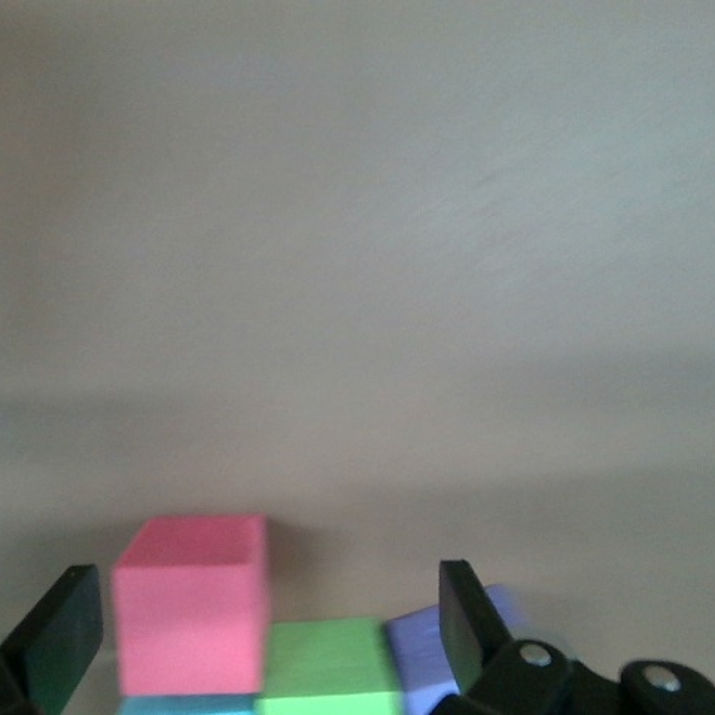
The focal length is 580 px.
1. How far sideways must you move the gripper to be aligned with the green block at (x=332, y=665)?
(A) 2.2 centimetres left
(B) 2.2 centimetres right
(B) 2.2 centimetres right
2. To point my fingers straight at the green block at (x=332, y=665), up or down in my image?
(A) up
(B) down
(B) down
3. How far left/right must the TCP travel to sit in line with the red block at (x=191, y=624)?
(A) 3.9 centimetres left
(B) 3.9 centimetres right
(A) 3.9 centimetres left
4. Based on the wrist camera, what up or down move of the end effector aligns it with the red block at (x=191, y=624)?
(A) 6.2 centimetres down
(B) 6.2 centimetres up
(A) 6.2 centimetres down
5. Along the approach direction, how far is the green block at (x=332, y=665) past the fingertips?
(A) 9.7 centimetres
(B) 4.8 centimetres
(A) 9.7 centimetres
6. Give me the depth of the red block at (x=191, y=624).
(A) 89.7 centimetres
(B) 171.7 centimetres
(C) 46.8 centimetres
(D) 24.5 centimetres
(D) 24.5 centimetres
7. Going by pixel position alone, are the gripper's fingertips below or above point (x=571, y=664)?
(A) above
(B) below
(A) above
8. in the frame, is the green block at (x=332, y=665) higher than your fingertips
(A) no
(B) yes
(A) no
